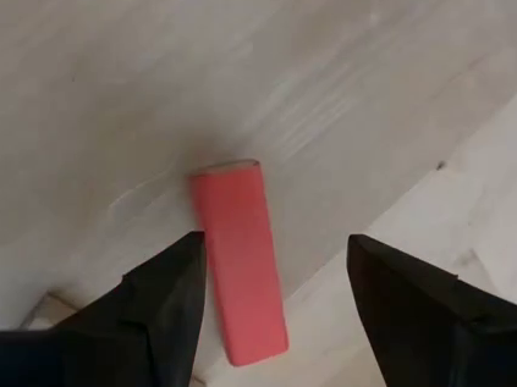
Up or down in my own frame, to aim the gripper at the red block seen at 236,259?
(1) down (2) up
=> (1)
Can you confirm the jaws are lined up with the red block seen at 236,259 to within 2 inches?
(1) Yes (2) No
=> (1)
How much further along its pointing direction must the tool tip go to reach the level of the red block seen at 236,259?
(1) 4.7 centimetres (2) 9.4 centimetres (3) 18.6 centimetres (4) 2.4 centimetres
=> (4)
